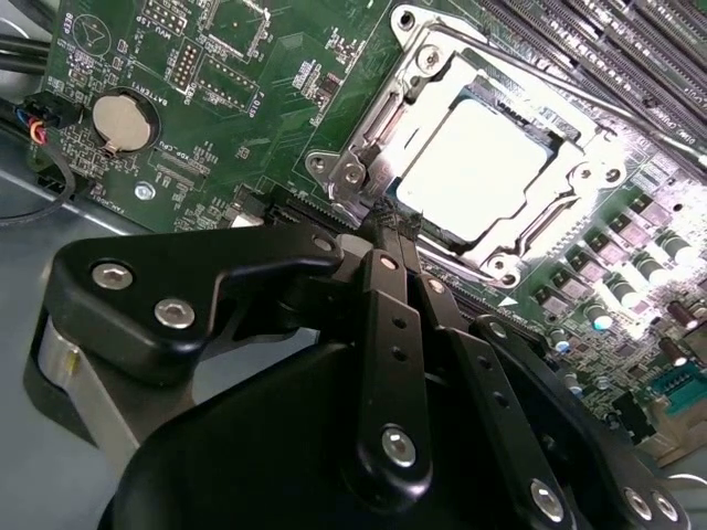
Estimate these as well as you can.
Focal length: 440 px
the point at [383, 456] z-depth:
6.0 centimeters
nearer to lens (the point at [69, 330] / the green circuit board near [166, 66]):
the point at [69, 330]
the cpu cover near [363, 145] z distance from camera:
15.3 centimeters
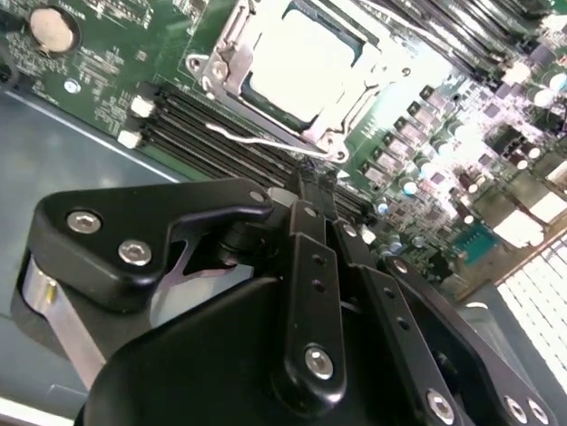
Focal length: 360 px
the point at [293, 159] z-depth:
21.1 centimeters
nearer to lens (the point at [207, 185] / the point at [259, 32]):
the point at [207, 185]
the silvery cpu cover near [226, 59] z distance from camera:
18.0 centimeters
